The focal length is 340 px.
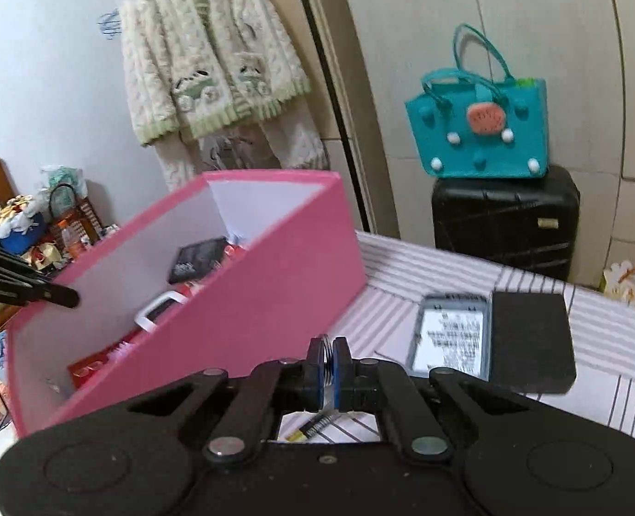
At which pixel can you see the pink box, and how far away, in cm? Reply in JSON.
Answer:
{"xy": [258, 301], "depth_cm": 21.0}

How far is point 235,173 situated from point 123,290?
17.2cm

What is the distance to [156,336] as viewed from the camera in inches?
6.21

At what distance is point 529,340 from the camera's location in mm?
191

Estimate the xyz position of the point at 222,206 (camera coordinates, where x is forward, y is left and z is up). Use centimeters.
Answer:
(39.1, 11.1, 6.1)

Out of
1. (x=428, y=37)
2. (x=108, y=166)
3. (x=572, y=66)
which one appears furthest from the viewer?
(x=108, y=166)

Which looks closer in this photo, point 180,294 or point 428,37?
point 180,294

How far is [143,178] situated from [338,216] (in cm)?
138.7

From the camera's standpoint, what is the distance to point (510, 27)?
1.843ft

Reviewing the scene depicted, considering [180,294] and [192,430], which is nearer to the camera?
[192,430]

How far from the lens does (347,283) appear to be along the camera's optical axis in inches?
11.20

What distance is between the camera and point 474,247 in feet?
2.388

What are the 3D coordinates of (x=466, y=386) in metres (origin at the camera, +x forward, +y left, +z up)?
(0.077, -0.038, -0.033)

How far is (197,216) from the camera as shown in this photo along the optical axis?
1.246ft

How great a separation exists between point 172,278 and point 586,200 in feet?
3.066

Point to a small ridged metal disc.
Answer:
(328, 358)

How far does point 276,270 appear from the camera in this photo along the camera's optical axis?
21.7 cm

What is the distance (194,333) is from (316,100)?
3.597 feet

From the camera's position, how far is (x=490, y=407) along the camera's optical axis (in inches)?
2.78

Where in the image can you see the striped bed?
(631, 393)
